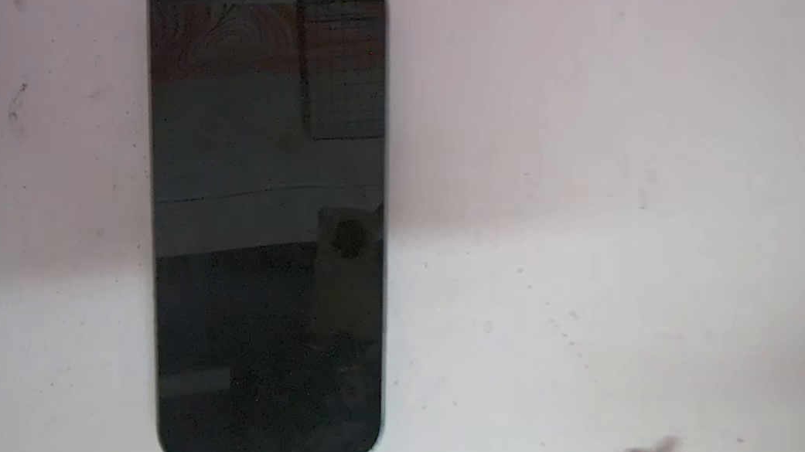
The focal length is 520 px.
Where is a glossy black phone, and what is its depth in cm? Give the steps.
Location: (268, 33)
Endpoints: (153, 209), (384, 206)
Size in the image = sqrt((384 - 153)**2 + (209 - 206)**2) = 231 px
Actual size ~ 7.0 cm
Distance = focal length * actual size / size in the image = 520 * 7.0 / 231 = 15.8 cm
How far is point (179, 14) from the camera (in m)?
0.154
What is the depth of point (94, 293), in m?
0.162
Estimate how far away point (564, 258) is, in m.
0.186
